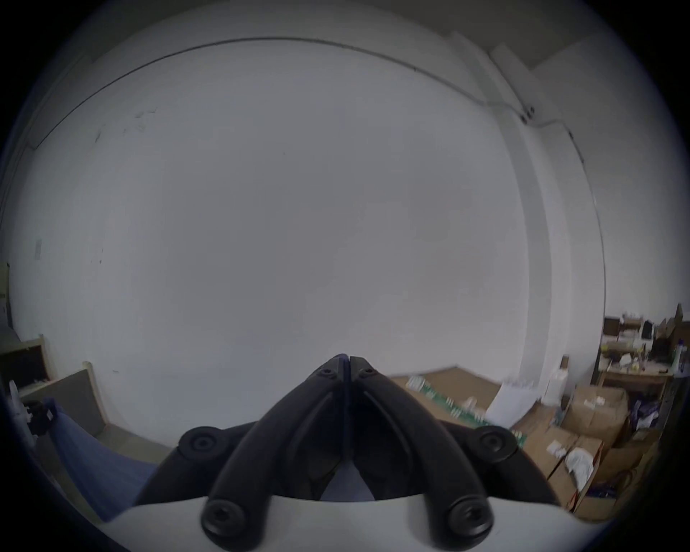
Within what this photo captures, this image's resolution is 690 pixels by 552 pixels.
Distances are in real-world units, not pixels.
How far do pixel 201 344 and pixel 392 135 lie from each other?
1356mm

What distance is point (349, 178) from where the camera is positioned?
0.847m

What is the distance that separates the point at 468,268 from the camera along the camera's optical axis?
3.267ft

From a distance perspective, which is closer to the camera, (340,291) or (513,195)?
(340,291)

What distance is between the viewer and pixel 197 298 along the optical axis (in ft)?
2.189

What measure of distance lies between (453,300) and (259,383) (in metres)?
0.996

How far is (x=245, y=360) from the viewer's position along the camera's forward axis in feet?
2.314

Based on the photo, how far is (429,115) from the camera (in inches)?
39.53

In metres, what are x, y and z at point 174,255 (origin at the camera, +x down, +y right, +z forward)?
(-0.085, -0.697, 0.644)

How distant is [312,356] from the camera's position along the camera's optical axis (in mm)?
775

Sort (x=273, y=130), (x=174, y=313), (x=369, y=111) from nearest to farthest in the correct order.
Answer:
(x=174, y=313), (x=273, y=130), (x=369, y=111)

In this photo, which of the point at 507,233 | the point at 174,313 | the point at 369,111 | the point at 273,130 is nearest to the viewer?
the point at 174,313

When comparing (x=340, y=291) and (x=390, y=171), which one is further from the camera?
(x=390, y=171)

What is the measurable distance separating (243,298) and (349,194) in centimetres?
61.4

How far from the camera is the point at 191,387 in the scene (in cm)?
62.6

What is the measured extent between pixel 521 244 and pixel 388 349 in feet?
4.423

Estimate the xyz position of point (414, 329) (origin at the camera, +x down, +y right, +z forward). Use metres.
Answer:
(0.247, 0.324, 0.894)

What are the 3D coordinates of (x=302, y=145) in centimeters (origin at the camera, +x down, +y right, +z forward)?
(-60.0, -19.3, 79.9)

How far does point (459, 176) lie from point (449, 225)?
37.0 centimetres

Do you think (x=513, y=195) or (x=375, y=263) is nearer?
(x=375, y=263)

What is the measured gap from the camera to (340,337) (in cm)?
80.6

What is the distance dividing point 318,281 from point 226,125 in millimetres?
902

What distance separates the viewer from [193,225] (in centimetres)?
67.1
